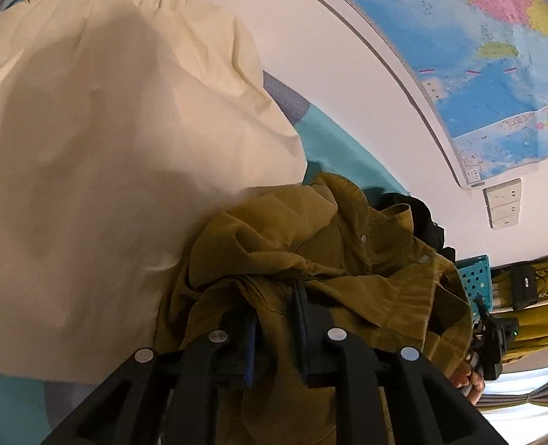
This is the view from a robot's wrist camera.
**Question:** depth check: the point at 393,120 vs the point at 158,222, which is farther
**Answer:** the point at 393,120

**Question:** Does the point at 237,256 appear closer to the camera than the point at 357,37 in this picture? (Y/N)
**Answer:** Y

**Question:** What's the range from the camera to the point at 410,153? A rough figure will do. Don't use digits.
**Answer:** twenty-nine centimetres

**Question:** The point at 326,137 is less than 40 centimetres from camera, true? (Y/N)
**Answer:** Y

